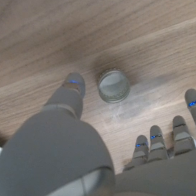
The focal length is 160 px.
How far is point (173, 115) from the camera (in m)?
0.278
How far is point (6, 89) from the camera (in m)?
0.186
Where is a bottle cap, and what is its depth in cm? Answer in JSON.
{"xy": [114, 86], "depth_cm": 20.3}
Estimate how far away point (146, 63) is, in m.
0.199
